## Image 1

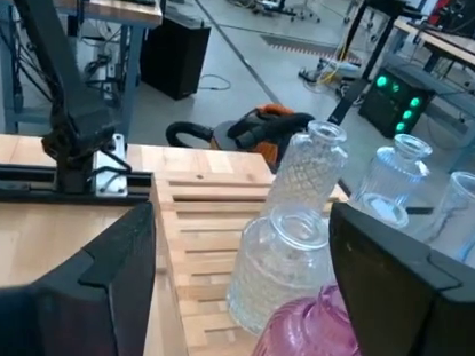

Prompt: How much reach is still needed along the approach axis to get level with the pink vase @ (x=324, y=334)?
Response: Projected onto the approach axis, the distance from the fingertips to the pink vase @ (x=324, y=334) comes to 5.3 centimetres.

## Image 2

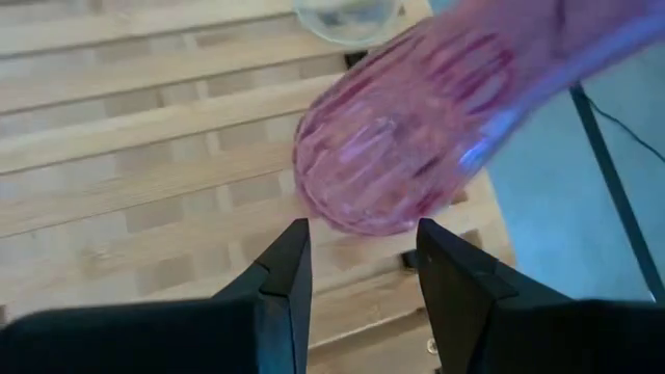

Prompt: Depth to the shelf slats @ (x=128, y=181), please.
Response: The distance between the lens and the shelf slats @ (x=128, y=181) is 15.3 centimetres.

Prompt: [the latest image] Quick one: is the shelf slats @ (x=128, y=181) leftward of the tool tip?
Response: Yes

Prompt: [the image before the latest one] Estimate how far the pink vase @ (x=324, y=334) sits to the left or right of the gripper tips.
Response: The side-to-side move that centers the gripper on the pink vase @ (x=324, y=334) is 5.0 centimetres right.

